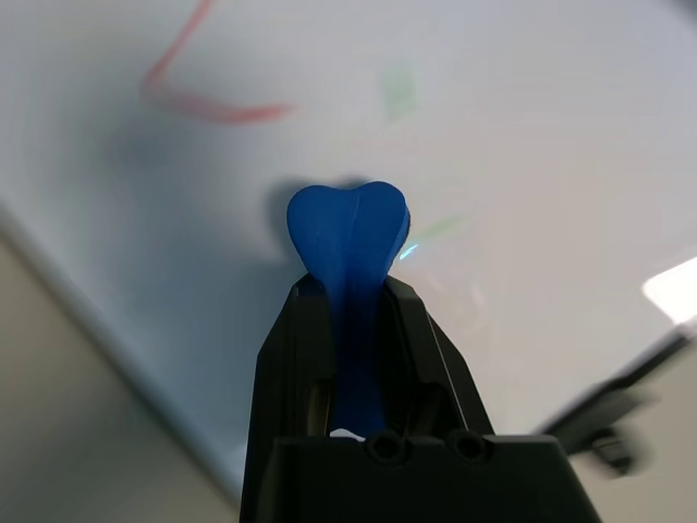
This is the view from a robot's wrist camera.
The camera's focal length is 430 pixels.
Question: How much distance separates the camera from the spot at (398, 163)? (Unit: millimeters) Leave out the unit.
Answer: 155

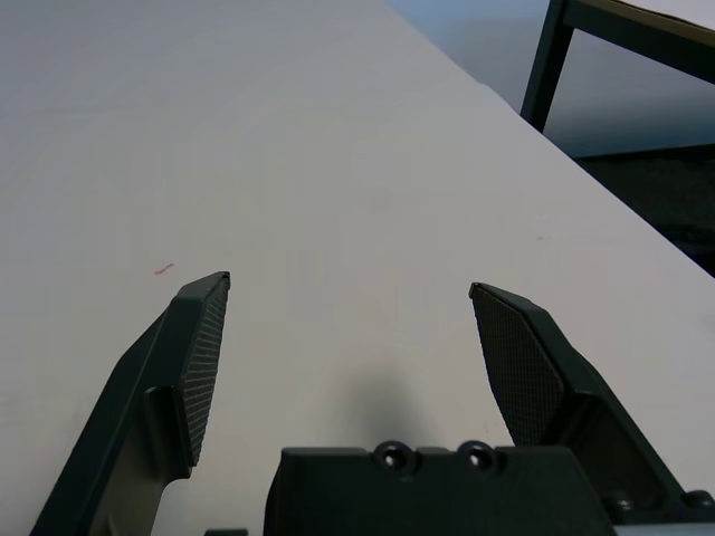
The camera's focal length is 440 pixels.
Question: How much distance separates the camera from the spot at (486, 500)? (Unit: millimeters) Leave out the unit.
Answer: 59

